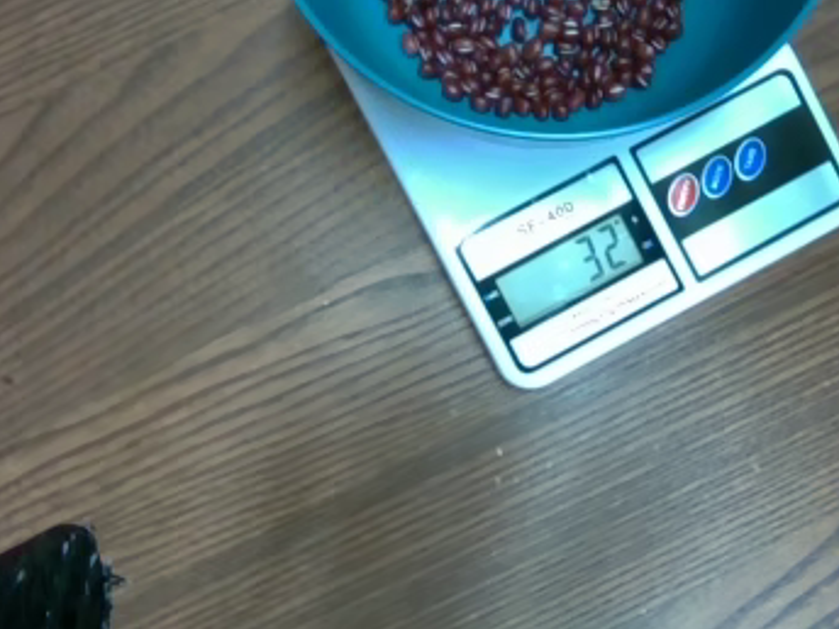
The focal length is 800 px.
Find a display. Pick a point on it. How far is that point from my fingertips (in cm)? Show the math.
Where the fingertips would meet: at (486, 575), depth ≈ 9.5 cm
Display: at (596, 254), depth ≈ 29.1 cm
Ahead = object depth - fingertip depth = 29.1 - 9.5 = 19.6 cm
Right of the fingertips ≈ 3.8 cm
Down from the fingertips ≈ -4.8 cm
Distance = √(ahead² + right² + down²) = √(19.6² + 3.8² + (-4.8)²) = 20.5 cm
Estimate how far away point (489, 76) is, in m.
0.270
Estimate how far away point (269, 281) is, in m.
0.307
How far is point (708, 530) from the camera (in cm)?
30.0
